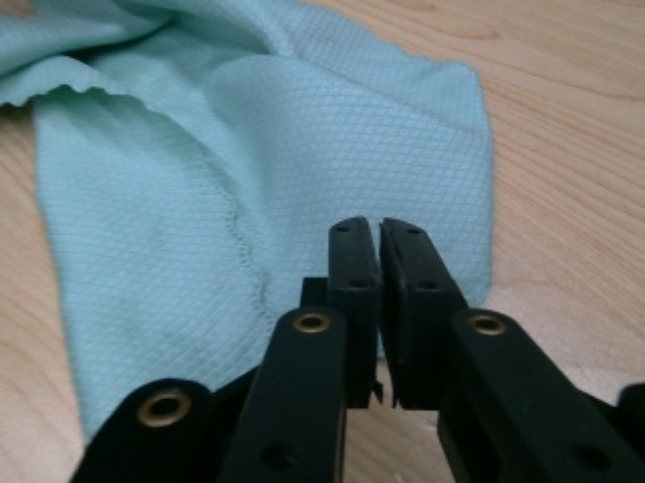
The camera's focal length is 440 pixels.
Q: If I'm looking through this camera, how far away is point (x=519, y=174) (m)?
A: about 0.152 meters
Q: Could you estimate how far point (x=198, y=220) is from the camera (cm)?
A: about 14.2 centimeters
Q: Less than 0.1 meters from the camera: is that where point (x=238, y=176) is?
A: no
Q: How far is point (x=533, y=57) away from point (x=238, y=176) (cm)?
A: about 13.3 centimeters
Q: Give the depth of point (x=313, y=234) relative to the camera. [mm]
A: about 128 millimeters
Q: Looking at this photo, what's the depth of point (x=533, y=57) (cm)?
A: about 18.1 centimeters
